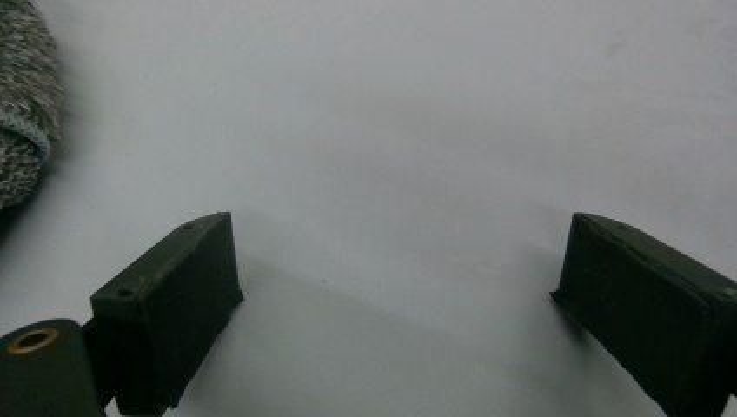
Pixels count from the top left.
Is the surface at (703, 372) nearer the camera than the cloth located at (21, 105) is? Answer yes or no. yes
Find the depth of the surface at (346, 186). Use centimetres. ~13.1 cm
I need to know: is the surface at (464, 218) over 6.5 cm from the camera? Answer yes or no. yes
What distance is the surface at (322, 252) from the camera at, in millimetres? ~124 mm
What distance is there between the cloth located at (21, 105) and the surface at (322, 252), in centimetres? ~10.7 cm
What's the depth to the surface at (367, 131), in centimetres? ~13.8 cm
